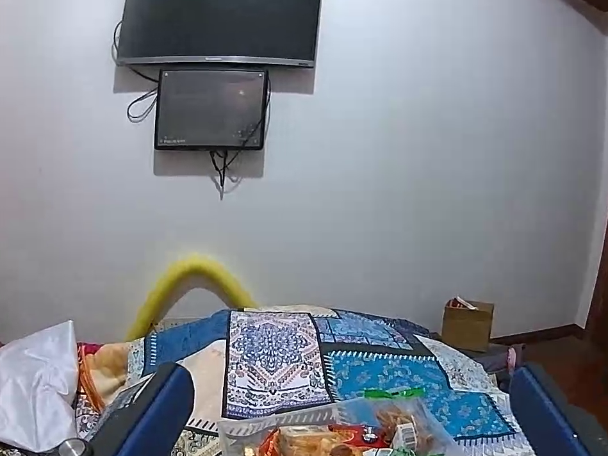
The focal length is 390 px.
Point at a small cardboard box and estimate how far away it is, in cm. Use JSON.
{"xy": [464, 328], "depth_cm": 150.8}
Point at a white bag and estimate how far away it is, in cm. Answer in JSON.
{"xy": [26, 371], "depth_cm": 64.6}
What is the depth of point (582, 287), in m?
2.123
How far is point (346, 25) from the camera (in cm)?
134.3
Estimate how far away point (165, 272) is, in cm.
138.6
